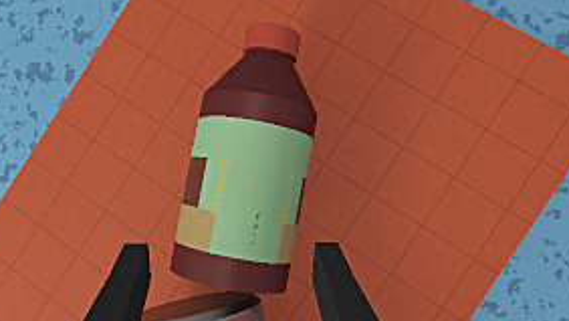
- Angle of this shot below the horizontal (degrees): 83
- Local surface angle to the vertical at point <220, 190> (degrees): 78
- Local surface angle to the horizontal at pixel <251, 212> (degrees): 18
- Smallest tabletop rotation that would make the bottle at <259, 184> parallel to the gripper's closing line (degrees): 79
